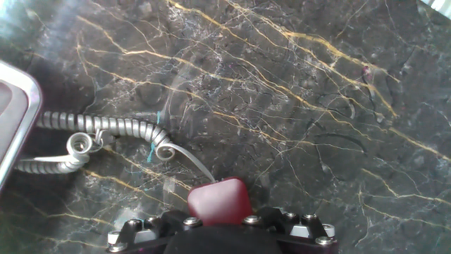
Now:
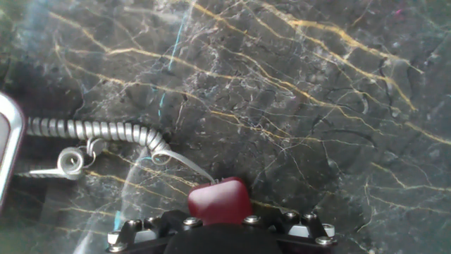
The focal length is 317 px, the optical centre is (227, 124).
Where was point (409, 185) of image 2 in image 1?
[400, 194]
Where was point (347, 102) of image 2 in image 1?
[336, 107]
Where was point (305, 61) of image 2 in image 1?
[297, 67]
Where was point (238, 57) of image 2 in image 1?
[239, 62]
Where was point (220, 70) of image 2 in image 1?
[223, 73]
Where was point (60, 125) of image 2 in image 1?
[70, 118]
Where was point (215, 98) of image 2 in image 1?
[218, 99]
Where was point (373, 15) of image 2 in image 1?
[352, 29]
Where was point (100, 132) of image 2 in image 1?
[108, 126]
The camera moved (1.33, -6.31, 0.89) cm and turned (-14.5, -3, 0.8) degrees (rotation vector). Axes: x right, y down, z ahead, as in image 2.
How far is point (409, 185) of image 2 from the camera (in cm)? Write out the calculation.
Same point in image 1: (400, 194)
Lens distortion: small
With the camera's turn undone = (400, 194) rotated by (14.5, 3, -0.8) degrees = (418, 111)
Disparity in y = 111 − 185 = -74 px
Pixels from centre = 111 − 124 = -13 px
Depth = (focal length × move down − pixels from centre × move ahead) ÷ disparity = (317 × (-6.31) − (-13) × 0.89) ÷ (-74) = (-2000.27 − (-11.57)) ÷ (-74) = -1988.7 ÷ (-74) = 26.9 cm
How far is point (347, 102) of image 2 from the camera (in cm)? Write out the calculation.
Same point in image 1: (336, 107)
Lens distortion: small
With the camera's turn undone = (336, 107) rotated by (14.5, 3, -0.8) degrees = (360, 21)
Disparity in y = 21 − 102 = -81 px
Pixels from centre = 21 − 124 = -103 px
Depth = (focal length × move down − pixels from centre × move ahead) ÷ disparity = (317 × (-6.31) − (-103) × 0.89) ÷ (-81) = (-2000.27 − (-91.67)) ÷ (-81) = -1908.6 ÷ (-81) = 23.6 cm
